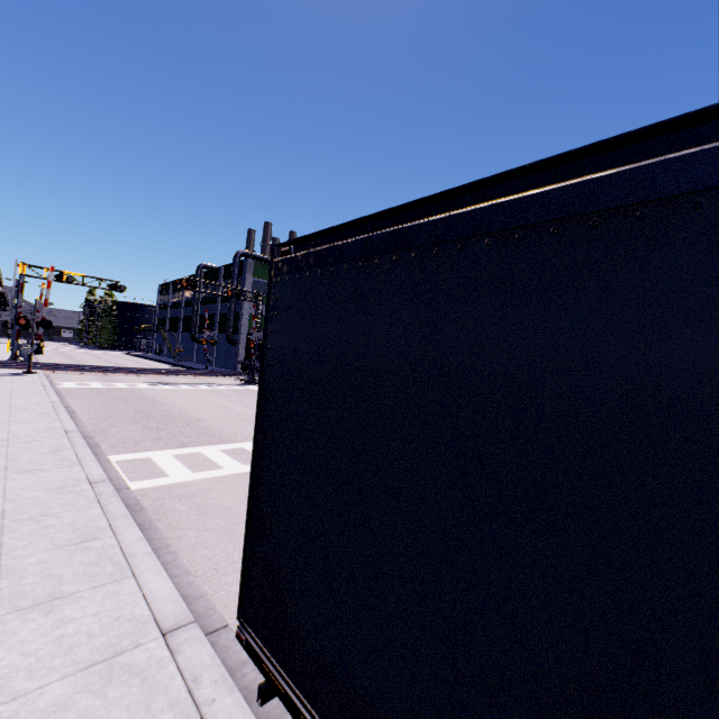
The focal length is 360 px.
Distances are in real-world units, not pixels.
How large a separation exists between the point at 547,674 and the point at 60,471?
991 cm

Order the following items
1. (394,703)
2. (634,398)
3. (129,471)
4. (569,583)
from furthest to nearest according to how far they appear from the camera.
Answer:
(129,471)
(394,703)
(569,583)
(634,398)

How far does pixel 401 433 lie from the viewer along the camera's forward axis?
1.66m

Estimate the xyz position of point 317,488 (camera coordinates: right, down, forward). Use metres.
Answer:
(-0.24, 0.74, 2.07)

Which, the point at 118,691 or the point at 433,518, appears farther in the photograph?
the point at 118,691

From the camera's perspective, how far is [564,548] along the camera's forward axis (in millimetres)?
1154

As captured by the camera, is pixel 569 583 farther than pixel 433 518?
No

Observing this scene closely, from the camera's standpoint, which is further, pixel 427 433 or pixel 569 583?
pixel 427 433

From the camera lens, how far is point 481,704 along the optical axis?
1.31 meters

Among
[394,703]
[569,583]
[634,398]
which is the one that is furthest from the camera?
[394,703]

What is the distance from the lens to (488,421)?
4.48 ft

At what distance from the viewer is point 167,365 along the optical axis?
165ft

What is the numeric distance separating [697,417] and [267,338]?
7.48ft

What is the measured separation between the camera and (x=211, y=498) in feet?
25.7

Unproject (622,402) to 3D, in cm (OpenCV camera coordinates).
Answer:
(78, 13, 107)

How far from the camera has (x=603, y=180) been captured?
3.72 feet

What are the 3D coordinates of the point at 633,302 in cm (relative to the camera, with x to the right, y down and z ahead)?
(81, -17, 107)

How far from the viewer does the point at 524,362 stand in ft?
4.21

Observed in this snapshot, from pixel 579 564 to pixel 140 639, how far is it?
4433 mm

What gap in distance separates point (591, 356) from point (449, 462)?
654 mm

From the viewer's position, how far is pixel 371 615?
67.6 inches

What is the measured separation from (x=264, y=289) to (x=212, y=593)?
47.7 m

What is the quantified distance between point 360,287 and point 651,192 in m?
1.23
